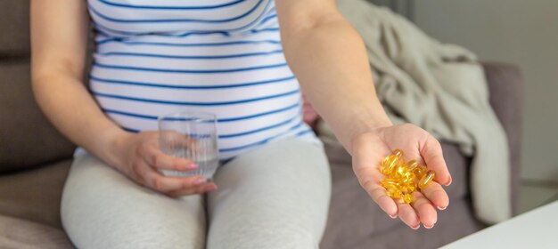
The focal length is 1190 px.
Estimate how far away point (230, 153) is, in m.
1.737
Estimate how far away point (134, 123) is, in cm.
175.5
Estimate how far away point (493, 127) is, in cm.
242.1
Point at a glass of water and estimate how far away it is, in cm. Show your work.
Position in the image: (190, 141)
Endpoints: (170, 114), (213, 173)
Size in the image = sqrt((213 - 170)^2 + (173 - 114)^2) = 73 px
True size: about 10.0 cm
Distance = focal length * true size / size in the image = 1190 * 10.0 / 73 = 163.0 cm
